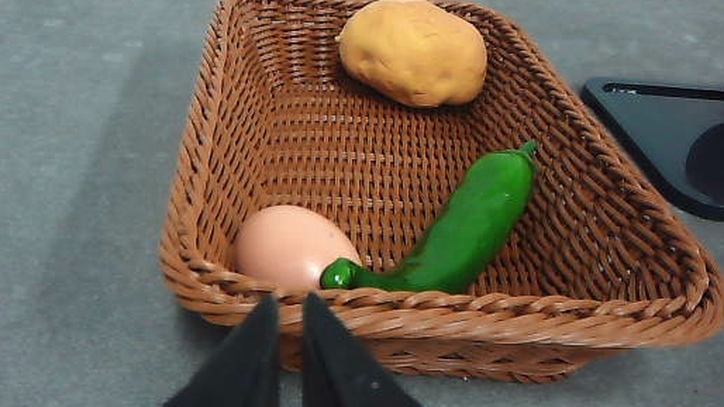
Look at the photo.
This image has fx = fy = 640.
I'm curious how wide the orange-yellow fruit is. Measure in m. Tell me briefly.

Looks like 0.063 metres.

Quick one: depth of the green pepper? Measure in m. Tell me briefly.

About 0.272 metres.

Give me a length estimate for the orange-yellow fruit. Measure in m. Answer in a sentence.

I make the orange-yellow fruit about 0.093 metres.

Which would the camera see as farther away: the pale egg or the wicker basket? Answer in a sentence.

My answer is the wicker basket.

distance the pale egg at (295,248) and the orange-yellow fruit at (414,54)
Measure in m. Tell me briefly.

Best guess: 0.181 metres.

